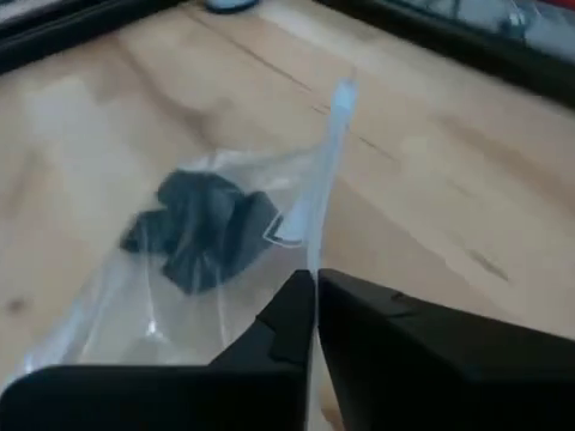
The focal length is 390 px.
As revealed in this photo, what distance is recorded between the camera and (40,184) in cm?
24.8

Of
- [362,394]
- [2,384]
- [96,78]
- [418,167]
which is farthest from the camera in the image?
[96,78]

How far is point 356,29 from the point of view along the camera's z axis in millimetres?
336

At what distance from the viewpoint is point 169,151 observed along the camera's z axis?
10.07 inches

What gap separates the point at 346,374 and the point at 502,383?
0.046 m

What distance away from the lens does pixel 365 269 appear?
0.608 ft

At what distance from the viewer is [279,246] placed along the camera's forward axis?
19.9 centimetres

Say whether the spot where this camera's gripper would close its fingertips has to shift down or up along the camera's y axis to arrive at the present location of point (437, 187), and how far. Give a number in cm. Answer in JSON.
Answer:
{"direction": "up", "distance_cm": 3.4}

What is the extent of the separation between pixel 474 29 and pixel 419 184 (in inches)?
5.81

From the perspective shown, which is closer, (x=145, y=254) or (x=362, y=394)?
(x=362, y=394)

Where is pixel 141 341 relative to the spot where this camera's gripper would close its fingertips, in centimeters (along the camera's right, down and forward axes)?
(-7.3, 3.9, 6.4)

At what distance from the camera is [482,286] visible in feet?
0.573

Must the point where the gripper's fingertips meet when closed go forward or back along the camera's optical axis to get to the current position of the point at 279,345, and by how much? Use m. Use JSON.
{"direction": "back", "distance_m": 0.047}

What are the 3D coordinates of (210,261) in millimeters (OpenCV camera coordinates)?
(-40, 24, 197)

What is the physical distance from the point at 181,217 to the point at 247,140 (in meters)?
0.072

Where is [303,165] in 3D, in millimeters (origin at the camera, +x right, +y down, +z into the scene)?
(9, -30, 234)

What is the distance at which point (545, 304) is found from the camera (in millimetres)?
167

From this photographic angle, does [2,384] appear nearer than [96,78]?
Yes

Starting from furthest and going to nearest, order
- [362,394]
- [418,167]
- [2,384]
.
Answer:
[418,167] → [2,384] → [362,394]

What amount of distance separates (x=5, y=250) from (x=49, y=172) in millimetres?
63

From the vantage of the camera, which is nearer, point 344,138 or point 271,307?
point 271,307

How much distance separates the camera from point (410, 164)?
0.227m

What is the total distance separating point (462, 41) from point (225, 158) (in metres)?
0.189

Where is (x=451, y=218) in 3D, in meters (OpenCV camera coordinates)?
(0.083, 0.002, 0.200)

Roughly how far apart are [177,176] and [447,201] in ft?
0.513

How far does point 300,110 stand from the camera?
10.63 inches

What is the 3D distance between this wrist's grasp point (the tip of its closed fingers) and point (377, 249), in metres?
0.091
